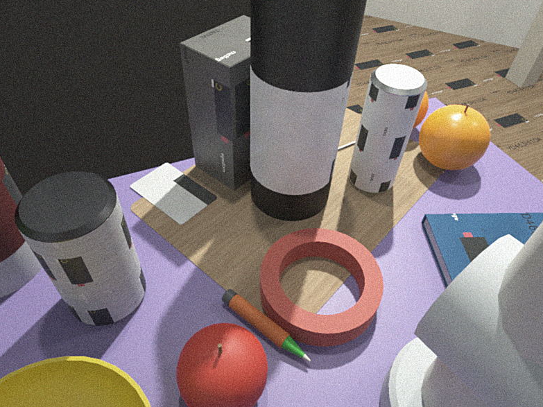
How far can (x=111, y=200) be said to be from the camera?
11.42 inches

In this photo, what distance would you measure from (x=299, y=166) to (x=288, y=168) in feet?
0.04

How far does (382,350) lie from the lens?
1.142ft

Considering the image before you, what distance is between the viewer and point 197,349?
0.933ft

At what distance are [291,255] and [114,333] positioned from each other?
16.8 cm

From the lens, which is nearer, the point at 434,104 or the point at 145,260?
the point at 145,260

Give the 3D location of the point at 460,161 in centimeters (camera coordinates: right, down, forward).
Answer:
(21.2, -4.8, 46.8)

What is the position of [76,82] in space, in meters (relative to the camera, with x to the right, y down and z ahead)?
(-0.348, -0.217, 0.746)

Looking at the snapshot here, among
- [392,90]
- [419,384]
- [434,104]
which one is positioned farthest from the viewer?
[434,104]

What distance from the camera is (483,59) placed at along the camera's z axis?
7.939ft

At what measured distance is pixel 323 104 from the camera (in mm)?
339

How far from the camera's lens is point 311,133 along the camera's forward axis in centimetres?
35.8

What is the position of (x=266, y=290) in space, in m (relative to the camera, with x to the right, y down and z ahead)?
(-0.004, 0.074, 0.354)

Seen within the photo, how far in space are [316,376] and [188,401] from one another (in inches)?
4.14

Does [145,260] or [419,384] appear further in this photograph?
[145,260]

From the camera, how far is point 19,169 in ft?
2.68

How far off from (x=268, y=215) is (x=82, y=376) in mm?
225

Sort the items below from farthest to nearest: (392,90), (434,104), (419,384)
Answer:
(434,104), (392,90), (419,384)

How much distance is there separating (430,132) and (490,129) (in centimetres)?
172.6

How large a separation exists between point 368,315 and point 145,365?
18.4 cm

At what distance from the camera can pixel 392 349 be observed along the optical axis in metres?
0.35

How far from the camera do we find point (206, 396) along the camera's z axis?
27.1 centimetres
